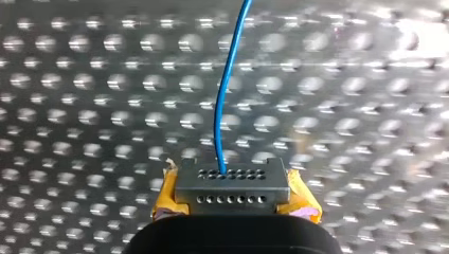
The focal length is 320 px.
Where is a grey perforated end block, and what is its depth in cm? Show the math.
Location: (244, 192)
Edge pixels: (176, 186), (288, 186)
Size in the image = 288 - 176 = 112 px
True size: about 4.0 cm
Distance from the camera = focal length * true size / size in the image = 320 * 4.0 / 112 = 11.4 cm
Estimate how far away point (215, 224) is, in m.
0.079
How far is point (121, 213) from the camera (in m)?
0.198
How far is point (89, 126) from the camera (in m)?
0.182
